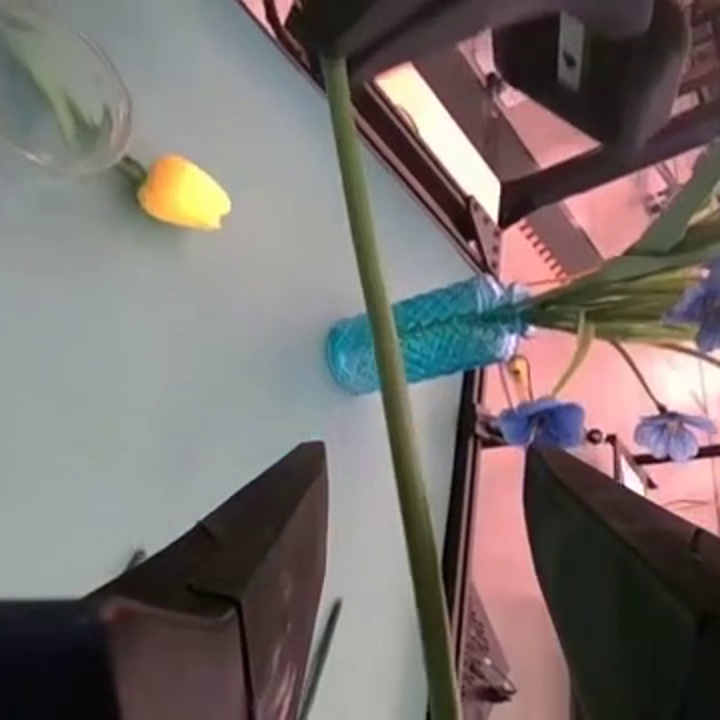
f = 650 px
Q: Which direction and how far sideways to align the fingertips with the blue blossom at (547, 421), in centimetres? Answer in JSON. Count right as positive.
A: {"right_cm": 5.6}
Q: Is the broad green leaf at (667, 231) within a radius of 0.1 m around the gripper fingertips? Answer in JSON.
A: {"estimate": false}
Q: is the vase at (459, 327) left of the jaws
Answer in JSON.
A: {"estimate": false}
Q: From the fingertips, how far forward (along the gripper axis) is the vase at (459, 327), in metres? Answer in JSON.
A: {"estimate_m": 0.271}
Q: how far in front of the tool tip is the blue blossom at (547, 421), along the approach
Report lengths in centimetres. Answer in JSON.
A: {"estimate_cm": 12.4}
